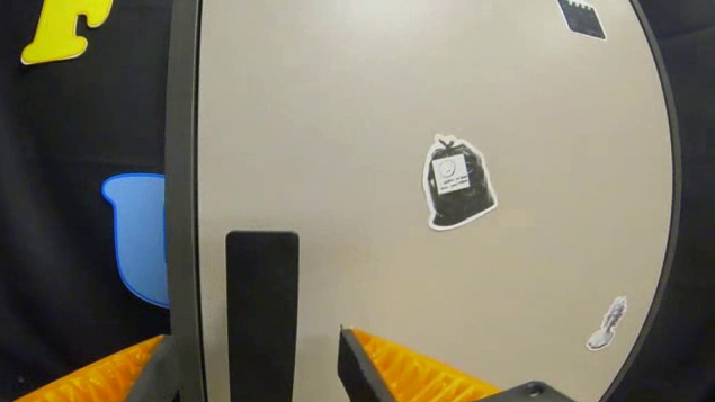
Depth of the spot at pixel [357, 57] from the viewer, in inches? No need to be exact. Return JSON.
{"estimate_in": 7}
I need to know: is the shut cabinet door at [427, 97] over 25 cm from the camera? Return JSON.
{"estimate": false}
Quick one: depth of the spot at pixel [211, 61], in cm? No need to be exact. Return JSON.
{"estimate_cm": 15}
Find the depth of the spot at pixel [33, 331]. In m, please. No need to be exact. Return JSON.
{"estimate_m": 0.49}
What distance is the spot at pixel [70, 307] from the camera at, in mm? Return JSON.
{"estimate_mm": 510}
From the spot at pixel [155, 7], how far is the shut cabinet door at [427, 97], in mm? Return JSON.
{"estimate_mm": 669}
